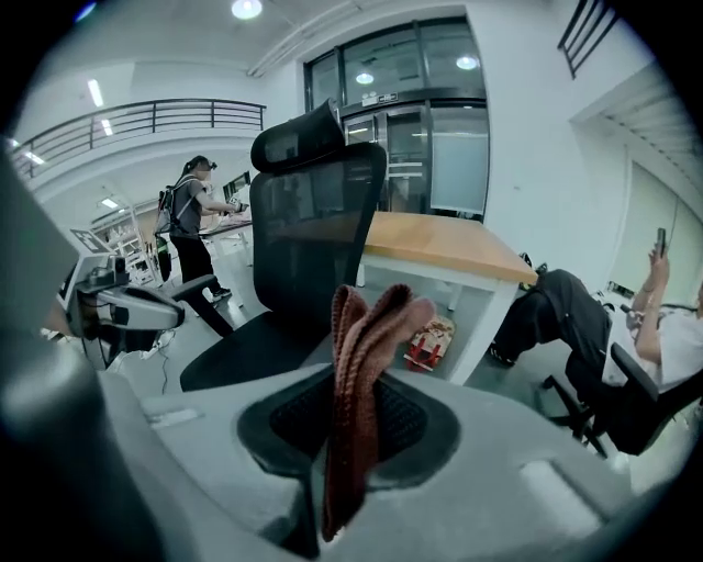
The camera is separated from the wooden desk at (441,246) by 39cm.
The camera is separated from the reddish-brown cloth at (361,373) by 8cm.
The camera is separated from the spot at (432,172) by 218cm.
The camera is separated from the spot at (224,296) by 160cm.
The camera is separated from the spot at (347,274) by 41cm.
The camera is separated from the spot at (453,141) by 181cm.
